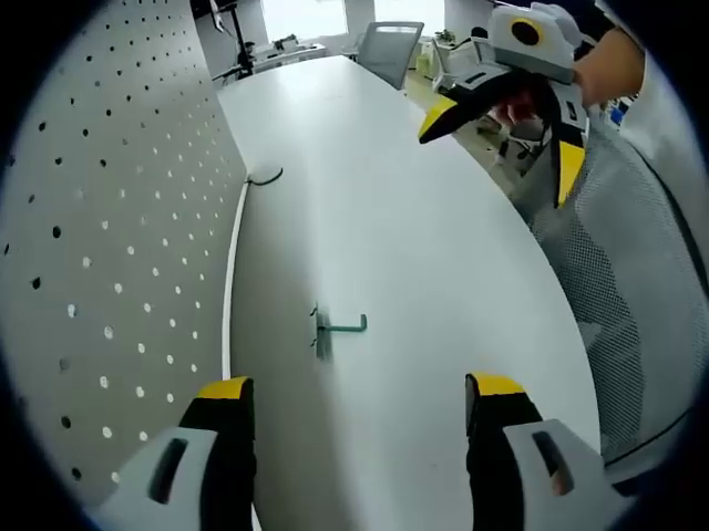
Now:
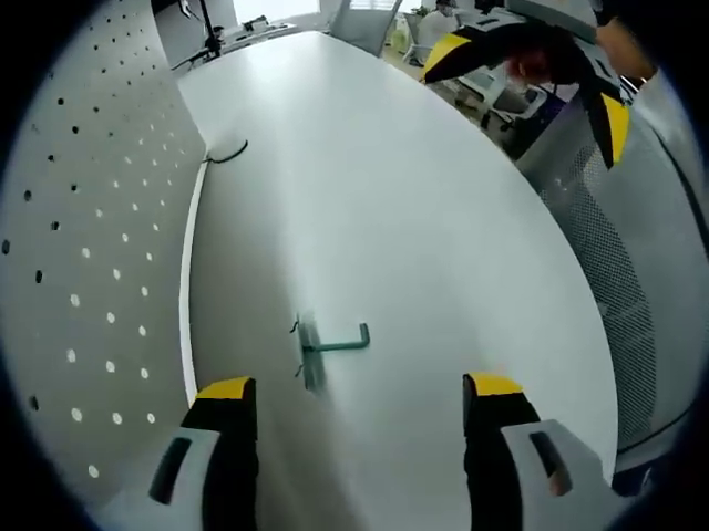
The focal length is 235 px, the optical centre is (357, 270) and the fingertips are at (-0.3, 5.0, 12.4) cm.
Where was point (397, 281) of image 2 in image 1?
[394, 285]
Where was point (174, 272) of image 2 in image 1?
[218, 282]
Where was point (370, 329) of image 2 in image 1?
[369, 319]
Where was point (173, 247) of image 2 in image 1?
[216, 258]
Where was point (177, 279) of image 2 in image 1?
[222, 288]
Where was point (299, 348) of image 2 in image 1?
[315, 327]
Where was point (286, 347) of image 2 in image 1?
[305, 327]
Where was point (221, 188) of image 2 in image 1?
[260, 208]
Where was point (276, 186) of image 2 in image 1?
[306, 209]
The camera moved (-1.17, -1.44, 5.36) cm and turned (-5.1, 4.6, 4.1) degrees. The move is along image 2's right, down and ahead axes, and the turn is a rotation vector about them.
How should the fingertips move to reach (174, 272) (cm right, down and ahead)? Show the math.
In image 1: (218, 282)
Lens distortion: too large to triangulate
Depth by eye ≈ 14.2 cm
Right of the camera ≈ -14.2 cm
Down from the camera ≈ 0.2 cm
From the fingertips = (right, down, depth) - fingertips = (-14.2, 0.2, 14.2) - (-0.3, 5.0, 12.4) = (-13.9, -4.8, 1.8) cm
If I closed now, would that point be between the fingertips? no
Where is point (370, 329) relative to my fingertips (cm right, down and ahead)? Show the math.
In image 1: (369, 319)
Lens distortion: small
With the camera's turn undone = (369, 319) rotated by (5.1, -4.6, -4.1) degrees = (353, 297)
Parallax in y = 297 - 329 = -32 px
Pixels from centre = 297 - 270 = 27 px
Depth = (focal length × move down - pixels from centre × move ahead) / parallax = (235 × (-1.44) - 27 × 5.36) / (-32) = (-338.4 - 144.72) / (-32) = -483.12 / (-32) = 15.1 cm
Right of the camera = (x - centre x) × depth / focal length = (370 - 357) × 15.1 / 235 = 0.8 cm
Down from the camera = (y - centre y) × depth / focal length = (329 - 270) × 15.1 / 235 = 3.8 cm
From the fingertips = (right, down, depth) - fingertips = (0.8, 3.8, 15.1) - (-0.3, 5.0, 12.4) = (1.1, -1.2, 2.7) cm
If I closed now, would that point be between the fingertips? no
